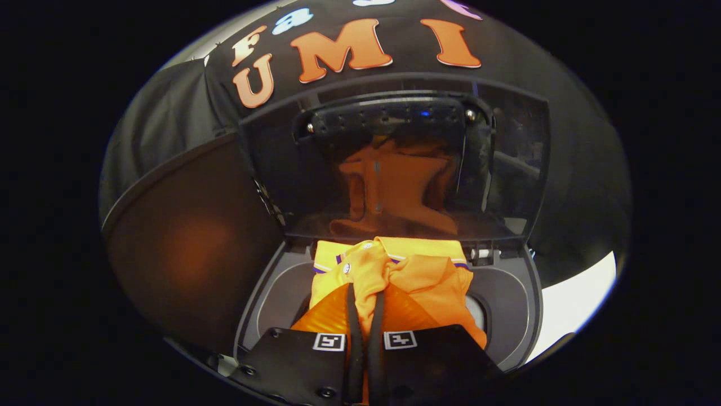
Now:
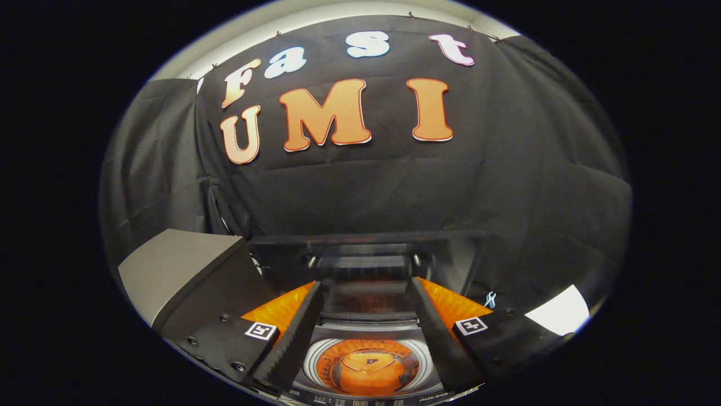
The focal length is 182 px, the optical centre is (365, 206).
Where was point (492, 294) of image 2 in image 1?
[531, 252]
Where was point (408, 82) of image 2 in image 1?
[421, 21]
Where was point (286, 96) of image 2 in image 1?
[297, 40]
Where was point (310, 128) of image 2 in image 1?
[325, 59]
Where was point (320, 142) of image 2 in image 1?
[337, 69]
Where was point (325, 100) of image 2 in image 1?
[338, 37]
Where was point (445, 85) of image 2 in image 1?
[460, 27]
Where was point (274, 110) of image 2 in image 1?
[286, 54]
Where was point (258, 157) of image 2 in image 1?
[273, 95]
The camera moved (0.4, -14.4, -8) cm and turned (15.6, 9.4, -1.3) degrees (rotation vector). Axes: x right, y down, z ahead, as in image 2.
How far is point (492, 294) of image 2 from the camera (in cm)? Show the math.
Match in image 1: (531, 252)
Lens distortion: too large to triangulate
Depth by eye ≈ 87.7 cm
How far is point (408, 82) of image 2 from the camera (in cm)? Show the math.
Match in image 1: (421, 21)
Lens distortion: too large to triangulate
Depth by eye ≈ 55.7 cm
